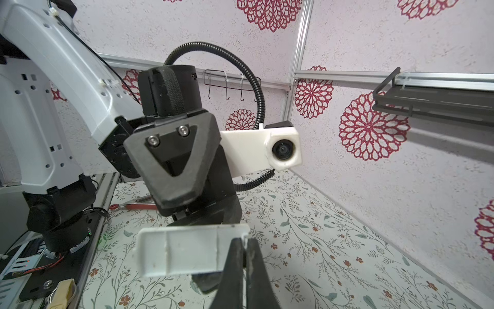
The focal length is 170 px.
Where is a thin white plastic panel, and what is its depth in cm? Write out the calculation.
Location: (181, 251)
Endpoints: (191, 226), (194, 274)
Size in pixels = √((194 - 191)² + (274 - 226)²) = 48 px
Real size ≈ 2.8 cm
Depth = focal length · real size / size in pixels = 170 · 2.8 / 48 = 9.9 cm
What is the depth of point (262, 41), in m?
0.734
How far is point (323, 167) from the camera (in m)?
0.733
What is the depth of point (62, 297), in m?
0.265
